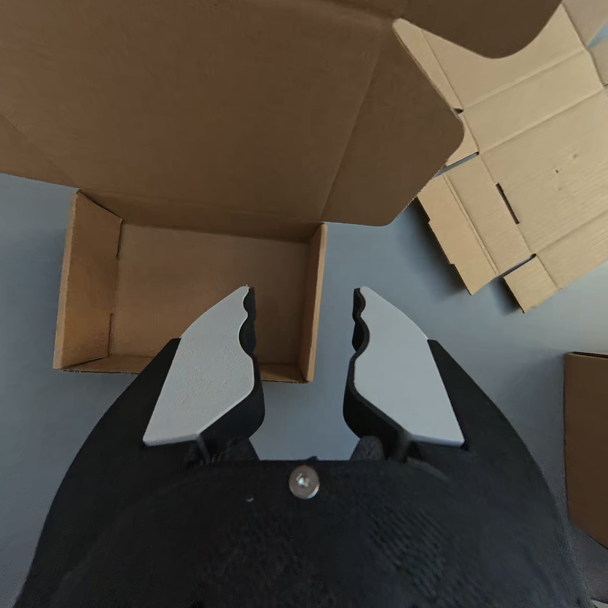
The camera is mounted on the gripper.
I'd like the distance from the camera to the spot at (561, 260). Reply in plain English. 23.1 cm or so.
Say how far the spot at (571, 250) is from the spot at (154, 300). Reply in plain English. Around 36.2 cm, point to point.
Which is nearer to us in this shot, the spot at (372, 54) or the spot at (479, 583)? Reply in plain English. The spot at (479, 583) is closer.
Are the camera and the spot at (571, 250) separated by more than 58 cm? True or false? False.
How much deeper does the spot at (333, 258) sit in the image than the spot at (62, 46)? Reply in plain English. The gap is 13.5 cm.
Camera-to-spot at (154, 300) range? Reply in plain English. Around 19.1 cm.
